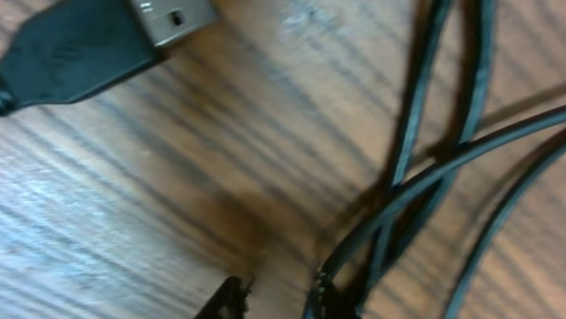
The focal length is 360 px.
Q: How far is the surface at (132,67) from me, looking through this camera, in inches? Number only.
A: 2.5
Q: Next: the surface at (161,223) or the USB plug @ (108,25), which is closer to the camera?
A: USB plug @ (108,25)
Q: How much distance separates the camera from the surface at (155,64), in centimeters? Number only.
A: 6.5
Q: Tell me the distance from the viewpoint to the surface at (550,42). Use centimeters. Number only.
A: 9.3
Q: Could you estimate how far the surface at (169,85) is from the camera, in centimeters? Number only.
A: 7.9
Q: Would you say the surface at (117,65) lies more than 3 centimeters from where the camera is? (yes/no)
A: yes
